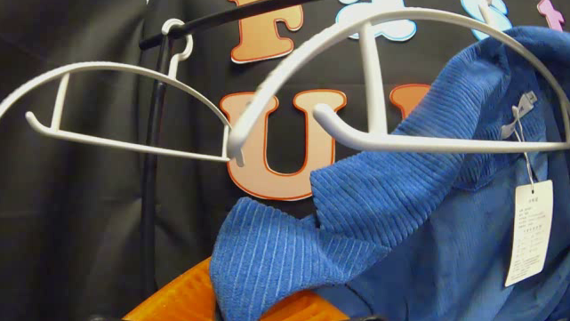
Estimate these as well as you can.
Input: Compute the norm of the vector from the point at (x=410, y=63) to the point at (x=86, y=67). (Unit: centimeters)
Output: 70.8 cm
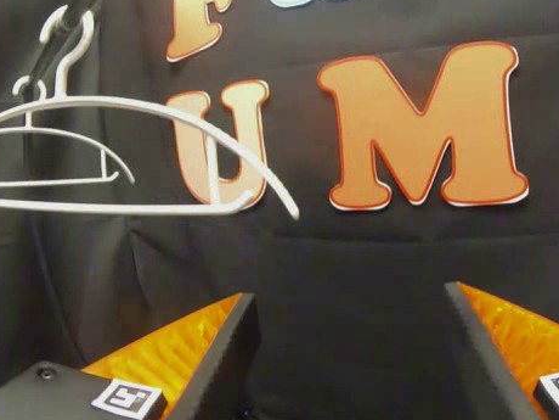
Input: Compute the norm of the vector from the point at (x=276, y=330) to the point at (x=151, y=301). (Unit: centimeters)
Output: 44.9 cm
